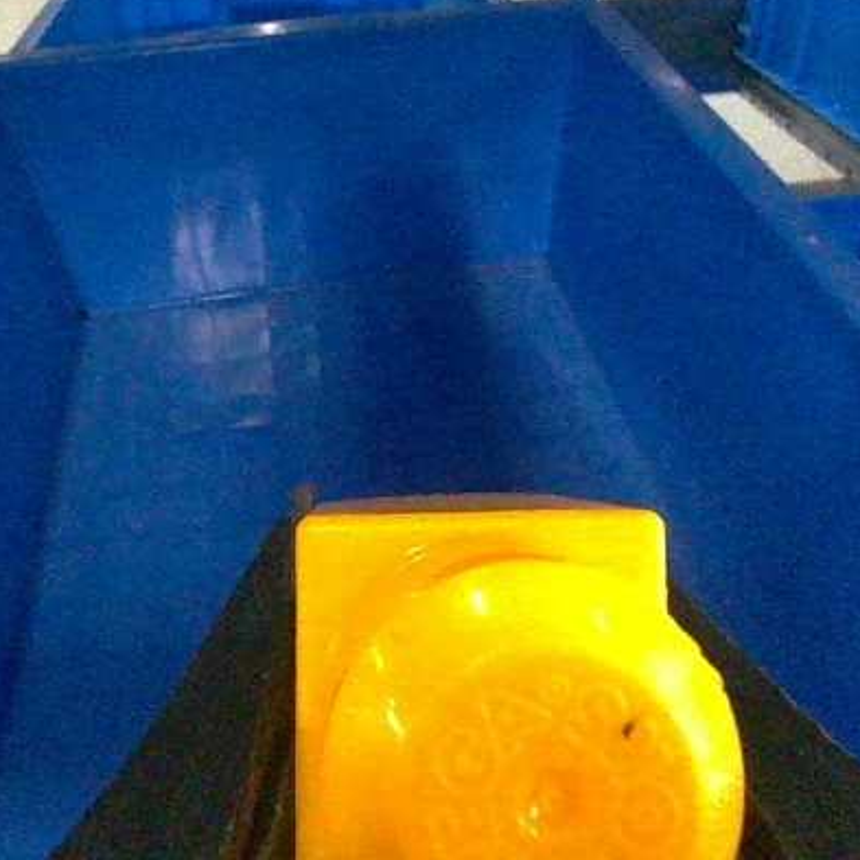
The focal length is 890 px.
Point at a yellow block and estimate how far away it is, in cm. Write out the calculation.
Pixel: (519, 707)
Opposite edges: (296, 677), (718, 677)
Apparent span = 718 - 296 = 422 px
Actual span: about 3.0 cm
Distance from the camera = focal length * actual span / apparent span = 890 * 3.0 / 422 = 6.3 cm
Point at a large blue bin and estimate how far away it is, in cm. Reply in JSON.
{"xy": [300, 359], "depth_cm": 54.0}
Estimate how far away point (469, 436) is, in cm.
48.9
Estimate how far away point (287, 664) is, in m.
0.070
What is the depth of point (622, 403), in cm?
48.5
